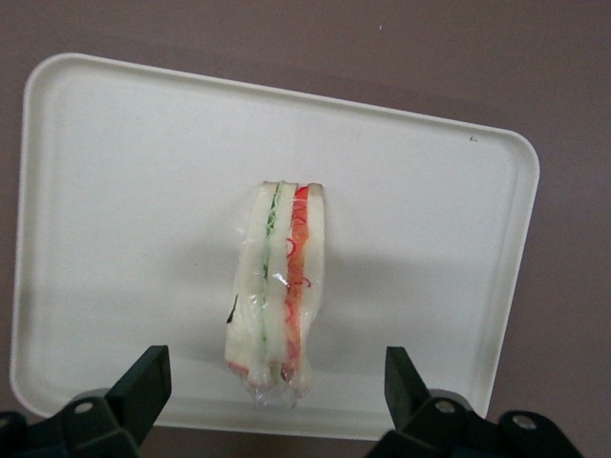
<question>Which object lies further away from the lens, the sandwich located at (279,286) or the spot at pixel (12,281)? Reply in plain English.</question>
<answer>Of the sandwich located at (279,286) and the spot at pixel (12,281), the more remote from the camera is the spot at pixel (12,281).</answer>
<question>what depth is the spot at pixel (18,331) at
[centimetres] Reply in plain English.</question>
<answer>The camera is separated from the spot at pixel (18,331) by 27.5 cm.</answer>
<question>Camera-to-tray located at (115,191) range (centimetres)? Reply in plain English.</question>
<answer>The tray located at (115,191) lies at roughly 27.0 cm from the camera.</answer>
<question>Would you say the spot at pixel (558,310) sits under 10 cm away from the camera? True or false?</question>
<answer>False</answer>
<question>Which of the spot at pixel (321,271) and the spot at pixel (397,410) is the camera farther from? Reply in plain English.</question>
<answer>Of the pair the spot at pixel (321,271) and the spot at pixel (397,410), the one farther out is the spot at pixel (321,271).</answer>
